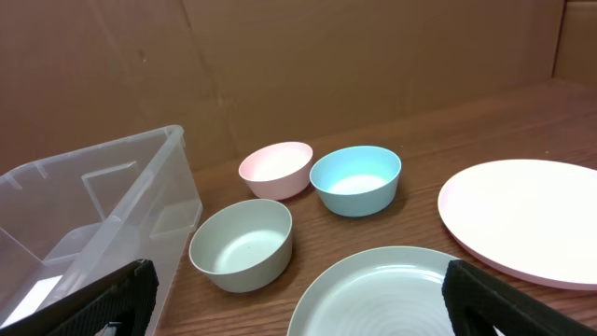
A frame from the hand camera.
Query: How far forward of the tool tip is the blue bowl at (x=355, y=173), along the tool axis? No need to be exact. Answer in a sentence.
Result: The blue bowl is 34 centimeters ahead.
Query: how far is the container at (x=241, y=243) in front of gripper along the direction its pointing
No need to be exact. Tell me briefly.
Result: Approximately 24 centimeters.
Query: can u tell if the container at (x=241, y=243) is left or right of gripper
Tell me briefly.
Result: Left.
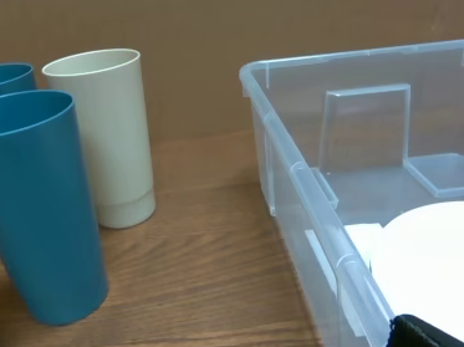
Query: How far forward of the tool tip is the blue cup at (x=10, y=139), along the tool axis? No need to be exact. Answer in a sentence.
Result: The blue cup at (x=10, y=139) is 15 centimeters ahead.
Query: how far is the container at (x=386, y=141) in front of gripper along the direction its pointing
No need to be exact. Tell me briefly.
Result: Approximately 37 centimeters.
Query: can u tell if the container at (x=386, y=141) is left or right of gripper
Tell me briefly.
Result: Right.
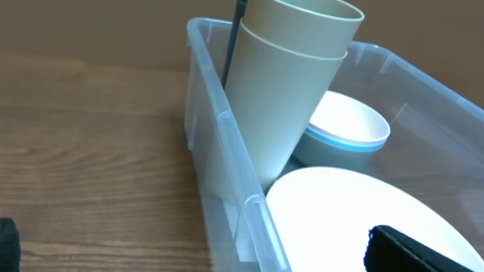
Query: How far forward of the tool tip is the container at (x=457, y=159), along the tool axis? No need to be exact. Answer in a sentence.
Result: The container at (x=457, y=159) is 23 centimeters ahead.
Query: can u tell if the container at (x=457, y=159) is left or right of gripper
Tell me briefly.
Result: Right.
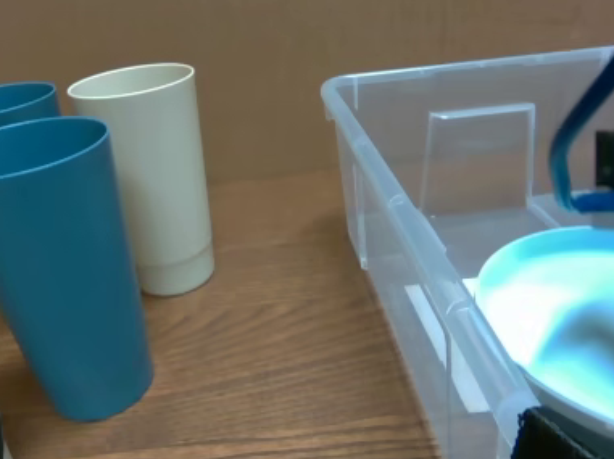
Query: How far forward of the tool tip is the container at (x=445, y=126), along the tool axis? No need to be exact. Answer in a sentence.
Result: The container at (x=445, y=126) is 36 centimeters ahead.
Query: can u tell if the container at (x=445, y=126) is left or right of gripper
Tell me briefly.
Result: Right.
